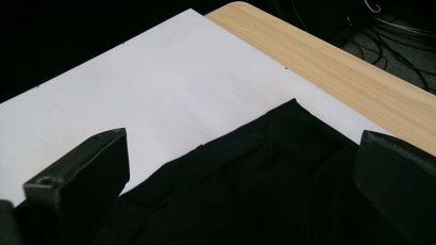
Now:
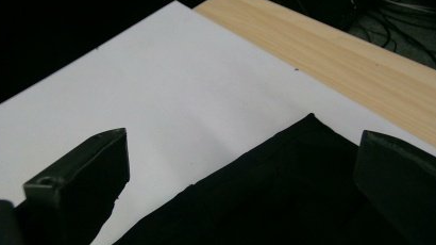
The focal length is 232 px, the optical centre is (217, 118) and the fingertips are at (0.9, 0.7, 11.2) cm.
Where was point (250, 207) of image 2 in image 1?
[244, 160]
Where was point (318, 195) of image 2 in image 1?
[294, 155]
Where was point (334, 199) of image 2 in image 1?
[305, 158]
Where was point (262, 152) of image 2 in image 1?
[255, 125]
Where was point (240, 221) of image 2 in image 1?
[237, 169]
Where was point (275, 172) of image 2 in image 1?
[264, 137]
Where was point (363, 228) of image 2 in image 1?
[323, 176]
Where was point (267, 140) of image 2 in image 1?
[260, 117]
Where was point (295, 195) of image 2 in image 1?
[277, 154]
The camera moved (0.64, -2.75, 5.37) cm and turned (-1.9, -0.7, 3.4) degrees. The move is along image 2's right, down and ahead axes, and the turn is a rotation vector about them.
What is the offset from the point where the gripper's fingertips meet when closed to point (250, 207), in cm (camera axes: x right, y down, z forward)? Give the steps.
Same point in image 1: (244, 160)
Lens distortion: small
Corrected for the turn = (244, 160) rotated by (1.9, 0.7, -3.4) degrees = (249, 150)
Parallax in y = 150 − 207 = -57 px
Pixels from centre = 150 − 118 = 32 px
Depth = (focal length × move down − pixels from centre × move ahead) ÷ parallax = (232 × (-2.75) − 32 × 5.37) ÷ (-57) = (-638 − 171.84) ÷ (-57) = -809.84 ÷ (-57) = 14.2 cm
Right of the camera = (x − centre x) × depth ÷ focal length = (250 − 217) × 14.2 ÷ 232 = 2.0 cm
Down from the camera = (y − centre y) × depth ÷ focal length = (207 − 118) × 14.2 ÷ 232 = 5.4 cm
Offset = (right, down, depth) − fingertips = (2.0, 5.4, 14.2) − (0.9, 0.7, 11.2) = (1.1, 4.7, 3.0) cm
If I closed now, would that point be between the fingertips? no
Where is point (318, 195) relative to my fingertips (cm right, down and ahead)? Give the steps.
Same point in image 1: (294, 155)
Lens distortion: small
Corrected for the turn = (294, 155) rotated by (1.9, 0.7, -3.4) degrees = (299, 143)
Parallax in y = 143 − 195 = -52 px
Pixels from centre = 143 − 118 = 25 px
Depth = (focal length × move down − pixels from centre × move ahead) ÷ parallax = (232 × (-2.75) − 25 × 5.37) ÷ (-52) = (-638 − 134.25) ÷ (-52) = -772.25 ÷ (-52) = 14.9 cm
Right of the camera = (x − centre x) × depth ÷ focal length = (318 − 217) × 14.9 ÷ 232 = 6.5 cm
Down from the camera = (y − centre y) × depth ÷ focal length = (195 − 118) × 14.9 ÷ 232 = 4.9 cm
Offset = (right, down, depth) − fingertips = (6.5, 4.9, 14.9) − (0.9, 0.7, 11.2) = (5.6, 4.2, 3.7) cm
If I closed now, would that point be between the fingertips? no
